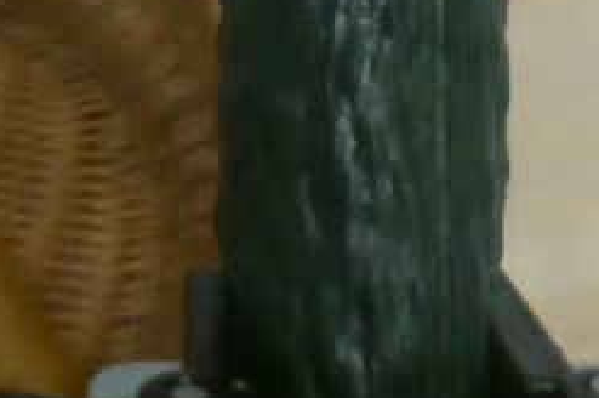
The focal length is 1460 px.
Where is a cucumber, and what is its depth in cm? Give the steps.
Position in the image: (374, 59)
Edges: (225, 27), (506, 36)
Apparent size = √((506 - 225)² + (36 - 27)²) = 281 px
True size ≈ 3.0 cm
Depth = focal length × true size / apparent size = 1460 × 3.0 / 281 = 15.6 cm
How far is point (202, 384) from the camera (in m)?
0.138
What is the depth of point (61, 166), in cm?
45.0
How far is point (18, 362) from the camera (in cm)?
38.6
